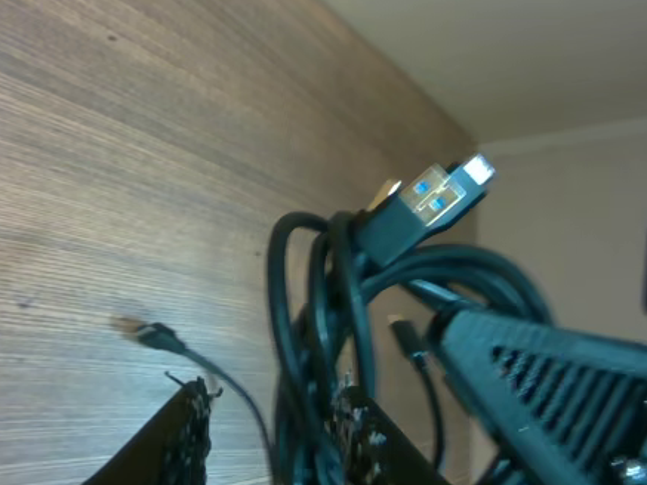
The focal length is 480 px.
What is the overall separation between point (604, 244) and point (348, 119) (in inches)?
18.04

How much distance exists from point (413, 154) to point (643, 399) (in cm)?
58.1

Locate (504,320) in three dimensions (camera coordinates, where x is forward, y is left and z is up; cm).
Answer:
(15.8, -5.7, -2.5)

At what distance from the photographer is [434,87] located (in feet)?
2.392

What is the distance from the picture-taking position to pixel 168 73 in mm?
378

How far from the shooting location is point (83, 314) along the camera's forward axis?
1.026 ft

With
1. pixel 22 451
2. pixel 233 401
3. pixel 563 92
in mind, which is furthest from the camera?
pixel 563 92

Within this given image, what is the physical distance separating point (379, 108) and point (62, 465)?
52.6 centimetres

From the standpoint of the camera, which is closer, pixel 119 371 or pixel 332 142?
pixel 119 371

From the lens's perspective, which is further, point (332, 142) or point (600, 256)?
point (600, 256)

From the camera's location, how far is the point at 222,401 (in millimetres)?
403

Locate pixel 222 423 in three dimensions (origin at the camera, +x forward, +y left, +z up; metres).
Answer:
(0.402, 0.086, -0.154)

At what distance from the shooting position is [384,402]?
602 millimetres

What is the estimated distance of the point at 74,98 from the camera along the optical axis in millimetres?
315

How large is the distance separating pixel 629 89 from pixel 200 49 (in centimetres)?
62.3

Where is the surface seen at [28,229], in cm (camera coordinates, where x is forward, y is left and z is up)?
(28.7, 18.7, 0.8)

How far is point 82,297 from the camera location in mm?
312

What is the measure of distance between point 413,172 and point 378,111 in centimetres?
11.4

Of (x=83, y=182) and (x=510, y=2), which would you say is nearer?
(x=83, y=182)

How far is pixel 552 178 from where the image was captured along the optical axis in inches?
32.56

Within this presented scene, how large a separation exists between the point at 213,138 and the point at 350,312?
0.318 meters

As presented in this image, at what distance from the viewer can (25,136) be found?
0.289 metres

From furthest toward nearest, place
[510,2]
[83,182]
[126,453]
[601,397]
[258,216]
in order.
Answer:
[510,2]
[258,216]
[83,182]
[601,397]
[126,453]
